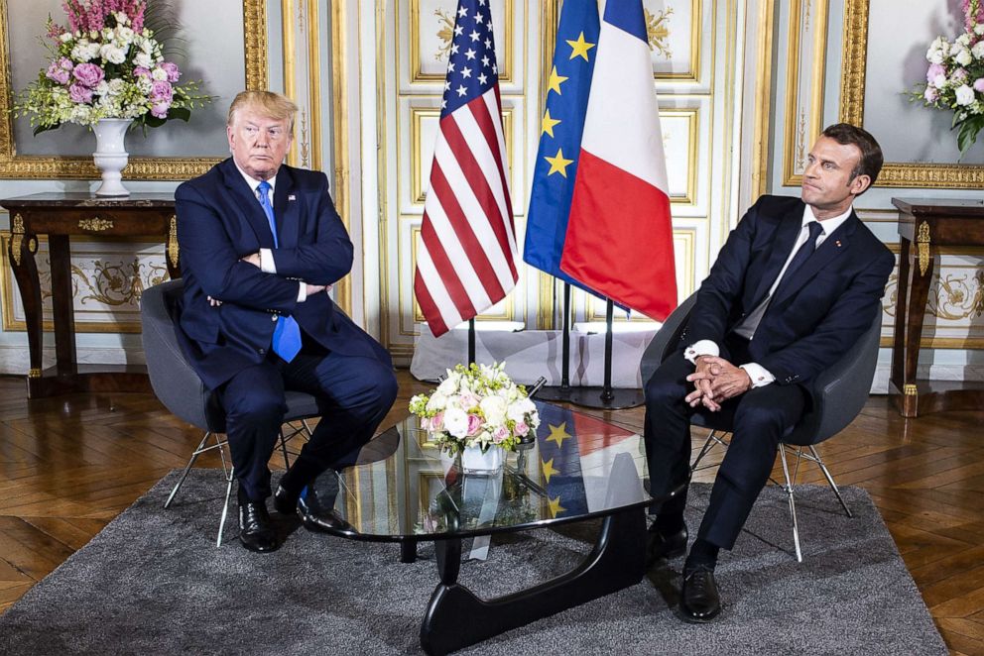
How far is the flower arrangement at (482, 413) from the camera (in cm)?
275.8
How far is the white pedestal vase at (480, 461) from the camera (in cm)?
281.4
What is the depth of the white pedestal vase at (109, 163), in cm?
501.6
